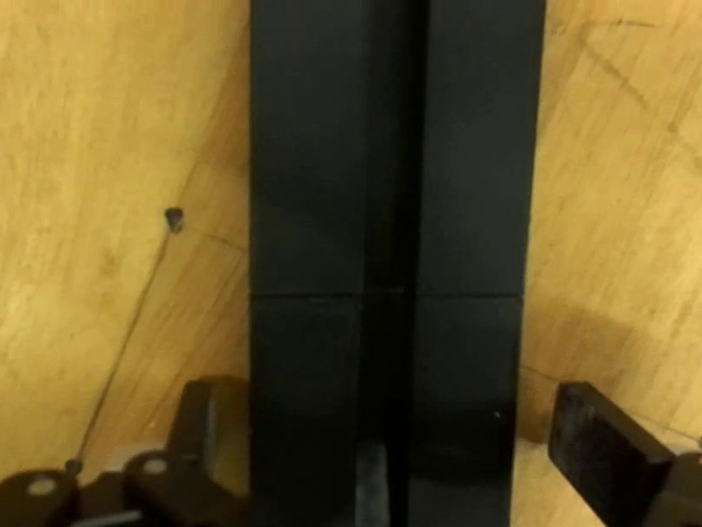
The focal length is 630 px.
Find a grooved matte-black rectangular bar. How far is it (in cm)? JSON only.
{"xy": [484, 33], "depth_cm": 13.6}
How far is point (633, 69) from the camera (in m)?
0.155
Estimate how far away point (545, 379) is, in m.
0.166
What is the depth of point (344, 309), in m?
0.143
